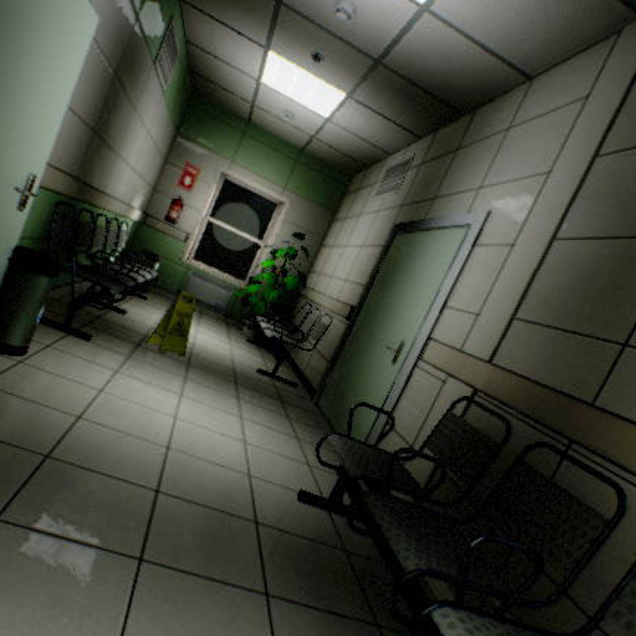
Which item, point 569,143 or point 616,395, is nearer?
point 616,395

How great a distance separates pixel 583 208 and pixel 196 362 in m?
3.55

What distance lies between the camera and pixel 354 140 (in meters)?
6.79

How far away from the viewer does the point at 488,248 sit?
3353 millimetres

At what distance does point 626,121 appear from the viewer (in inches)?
103

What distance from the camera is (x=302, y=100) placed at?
20.4ft

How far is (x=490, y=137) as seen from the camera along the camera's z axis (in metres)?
4.06

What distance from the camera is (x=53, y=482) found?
183 cm

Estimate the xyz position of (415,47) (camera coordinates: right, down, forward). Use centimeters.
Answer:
(79, -219, 406)

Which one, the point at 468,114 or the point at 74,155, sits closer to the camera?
the point at 74,155

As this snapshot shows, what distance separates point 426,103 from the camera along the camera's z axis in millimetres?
4882

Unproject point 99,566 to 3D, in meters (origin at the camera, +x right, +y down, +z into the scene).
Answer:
(-0.74, 0.84, 1.50)

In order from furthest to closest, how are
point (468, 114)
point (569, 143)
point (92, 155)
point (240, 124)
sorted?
1. point (240, 124)
2. point (468, 114)
3. point (92, 155)
4. point (569, 143)

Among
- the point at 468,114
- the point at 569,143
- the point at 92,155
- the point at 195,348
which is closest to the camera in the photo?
the point at 569,143

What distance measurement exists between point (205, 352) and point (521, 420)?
380 cm

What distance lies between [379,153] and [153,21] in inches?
133

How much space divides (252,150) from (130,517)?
7.36m

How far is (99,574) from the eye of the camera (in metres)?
1.47

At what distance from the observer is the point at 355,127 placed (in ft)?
20.6

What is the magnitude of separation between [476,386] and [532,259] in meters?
0.80

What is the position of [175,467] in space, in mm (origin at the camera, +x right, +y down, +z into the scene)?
(-753, 794, 2408)

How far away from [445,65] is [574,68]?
111 centimetres
